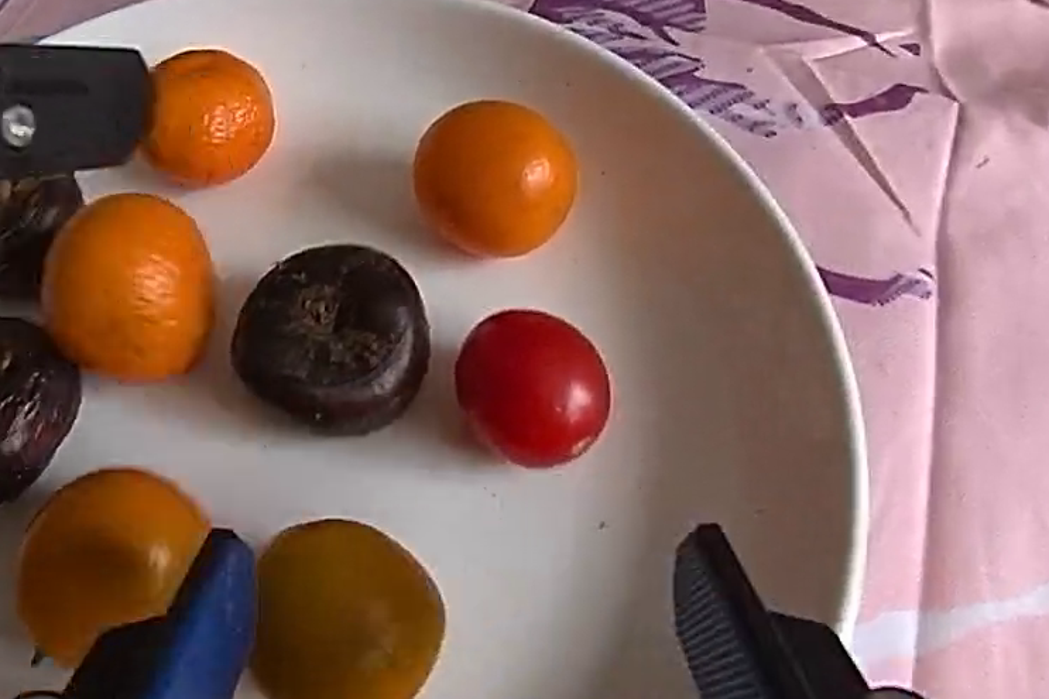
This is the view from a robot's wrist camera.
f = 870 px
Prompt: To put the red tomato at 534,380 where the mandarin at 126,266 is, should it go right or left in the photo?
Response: left

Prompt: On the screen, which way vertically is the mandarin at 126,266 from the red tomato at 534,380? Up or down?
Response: up

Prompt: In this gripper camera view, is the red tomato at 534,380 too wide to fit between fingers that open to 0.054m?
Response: no

